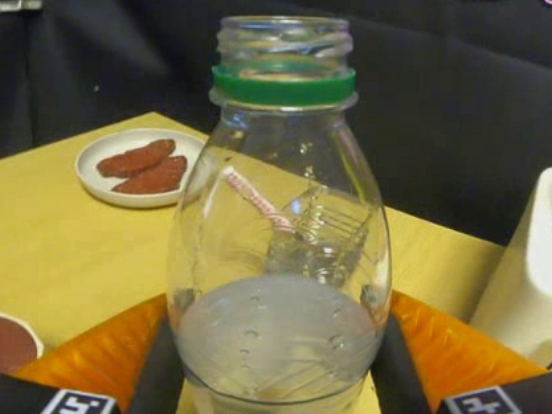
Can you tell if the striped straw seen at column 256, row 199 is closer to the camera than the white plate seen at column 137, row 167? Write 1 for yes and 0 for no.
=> 1
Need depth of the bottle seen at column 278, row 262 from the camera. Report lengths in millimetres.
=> 97 millimetres.
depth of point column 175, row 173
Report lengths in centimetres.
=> I'd estimate 58.2 centimetres.
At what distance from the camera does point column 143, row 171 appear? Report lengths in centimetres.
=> 58.6 centimetres from the camera.
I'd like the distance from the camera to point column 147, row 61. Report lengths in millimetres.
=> Looks like 812 millimetres.
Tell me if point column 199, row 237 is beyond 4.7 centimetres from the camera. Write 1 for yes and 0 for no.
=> 1
